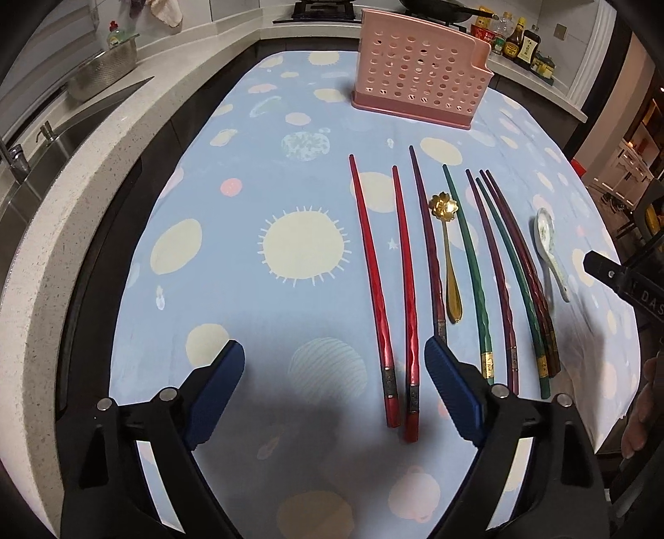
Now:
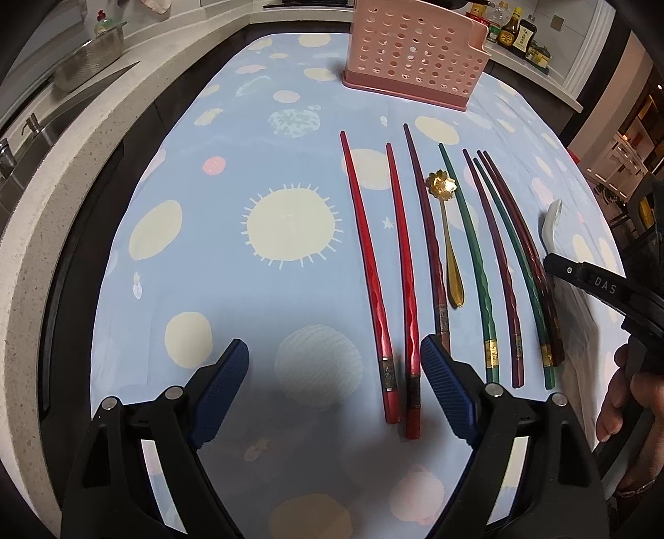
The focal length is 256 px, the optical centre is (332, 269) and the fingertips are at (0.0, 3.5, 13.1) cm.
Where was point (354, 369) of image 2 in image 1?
[358, 377]
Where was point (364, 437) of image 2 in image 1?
[366, 439]
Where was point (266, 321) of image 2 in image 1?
[280, 333]
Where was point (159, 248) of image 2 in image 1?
[180, 263]
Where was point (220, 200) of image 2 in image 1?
[238, 221]
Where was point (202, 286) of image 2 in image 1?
[221, 300]
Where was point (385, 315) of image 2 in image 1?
[388, 329]
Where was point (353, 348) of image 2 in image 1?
[358, 359]
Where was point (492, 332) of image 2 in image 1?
[488, 345]
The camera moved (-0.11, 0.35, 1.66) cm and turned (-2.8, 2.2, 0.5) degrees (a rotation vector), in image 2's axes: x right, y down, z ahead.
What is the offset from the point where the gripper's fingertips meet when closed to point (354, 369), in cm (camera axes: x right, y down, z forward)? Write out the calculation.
Match in image 1: (358, 377)
Lens distortion: small
With the camera's turn undone = (358, 377) rotated by (2.8, -2.2, -0.5) degrees = (349, 362)
Disparity in y = 362 - 369 = -7 px, too small to triangulate
Depth ≈ 13.6 cm
Right of the camera ≈ 1.2 cm
Down from the camera ≈ 5.7 cm
From the fingertips = (right, down, depth) - fingertips = (1.2, 5.7, 13.6) - (0.0, 3.5, 13.1) = (1.2, 2.2, 0.5) cm
Between the fingers? no
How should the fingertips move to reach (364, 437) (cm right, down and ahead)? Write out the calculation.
Match in image 1: (366, 439)
Lens distortion: too large to triangulate
Depth ≈ 11.9 cm
Right of the camera ≈ 1.8 cm
Down from the camera ≈ 9.3 cm
From the fingertips = (right, down, depth) - fingertips = (1.8, 9.3, 11.9) - (0.0, 3.5, 13.1) = (1.8, 5.8, -1.2) cm
Between the fingers? no
